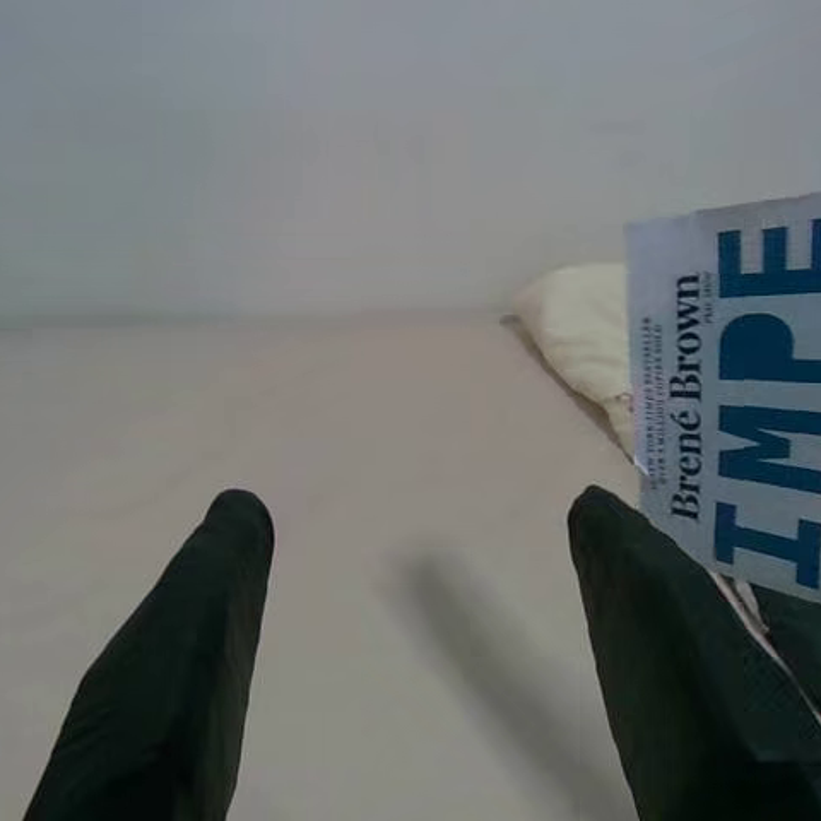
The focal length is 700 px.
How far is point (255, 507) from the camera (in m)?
0.10
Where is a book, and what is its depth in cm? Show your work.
Position in the image: (768, 307)
Edges: (767, 202), (767, 585)
Apparent size = 585 - 202 = 383 px
Physical size ≈ 14.7 cm
Depth = focal length · physical size / apparent size = 700 · 14.7 / 383 = 26.9 cm
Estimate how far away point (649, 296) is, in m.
0.29
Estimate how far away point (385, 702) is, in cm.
46.6
